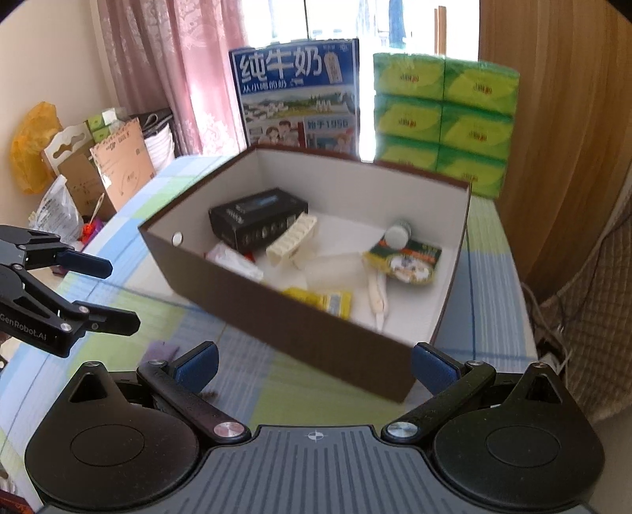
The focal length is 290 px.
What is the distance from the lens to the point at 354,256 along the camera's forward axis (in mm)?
382

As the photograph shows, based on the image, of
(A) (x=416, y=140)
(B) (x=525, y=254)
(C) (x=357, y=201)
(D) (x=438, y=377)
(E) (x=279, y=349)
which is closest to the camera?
(D) (x=438, y=377)

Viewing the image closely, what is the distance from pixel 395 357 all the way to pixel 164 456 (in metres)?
0.19

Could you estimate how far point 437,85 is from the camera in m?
0.41

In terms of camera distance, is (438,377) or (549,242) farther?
(549,242)

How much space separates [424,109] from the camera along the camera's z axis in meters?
0.45

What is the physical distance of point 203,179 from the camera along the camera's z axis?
388 millimetres

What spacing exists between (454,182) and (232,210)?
30.7cm

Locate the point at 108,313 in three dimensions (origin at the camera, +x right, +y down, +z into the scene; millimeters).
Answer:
(-136, 27, 159)

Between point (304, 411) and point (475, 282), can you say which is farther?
point (475, 282)

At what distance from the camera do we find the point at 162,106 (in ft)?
4.66

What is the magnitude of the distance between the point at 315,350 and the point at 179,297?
0.23 metres

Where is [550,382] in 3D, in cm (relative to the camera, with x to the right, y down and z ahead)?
(7.1, 3.3, 6.3)

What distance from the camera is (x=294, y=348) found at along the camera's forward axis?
0.29 m

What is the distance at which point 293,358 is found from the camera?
1.045ft

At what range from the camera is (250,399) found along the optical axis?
0.944 ft

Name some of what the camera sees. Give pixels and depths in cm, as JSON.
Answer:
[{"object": "small white-capped bottle", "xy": [396, 232], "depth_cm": 39.5}, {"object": "blue milk carton box", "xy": [296, 91], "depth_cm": 46.4}, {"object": "black carton", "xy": [256, 217], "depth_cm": 40.1}, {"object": "brown open box", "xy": [276, 316], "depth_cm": 26.1}, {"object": "colourful packet", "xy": [406, 262], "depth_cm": 37.6}, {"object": "cream pill organizer", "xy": [292, 239], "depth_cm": 38.8}]

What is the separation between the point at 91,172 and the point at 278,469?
1.37 m
